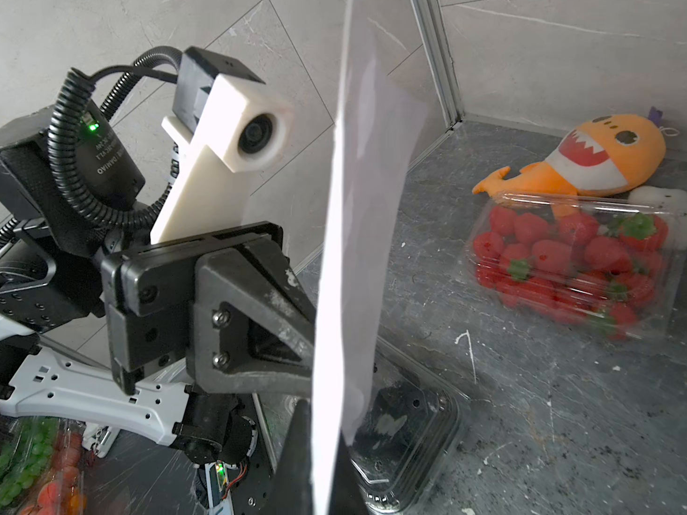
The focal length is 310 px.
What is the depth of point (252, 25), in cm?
55.8
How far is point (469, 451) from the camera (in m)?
0.364
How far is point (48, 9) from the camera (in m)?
0.447
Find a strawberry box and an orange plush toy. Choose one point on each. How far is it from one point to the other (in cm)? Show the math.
Strawberry box: at (575, 260), depth ≈ 37.7 cm
Orange plush toy: at (609, 154), depth ≈ 40.7 cm
Offset across the image ≈ 14.3 cm
Depth offset = 40.7 - 37.7 = 3.0 cm
Total distance = sqrt(offset across the image^2 + depth offset^2) = sqrt(14.3^2 + 3.0^2) = 14.6 cm
